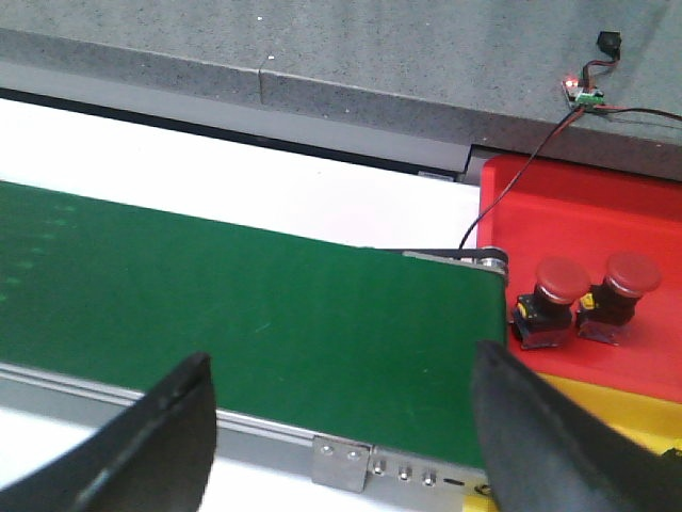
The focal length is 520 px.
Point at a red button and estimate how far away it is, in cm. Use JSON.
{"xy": [565, 283], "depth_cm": 37.7}
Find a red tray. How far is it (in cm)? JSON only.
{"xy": [583, 213], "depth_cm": 54.1}
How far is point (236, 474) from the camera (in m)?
0.35
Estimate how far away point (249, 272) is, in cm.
37.4
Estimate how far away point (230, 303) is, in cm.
35.6
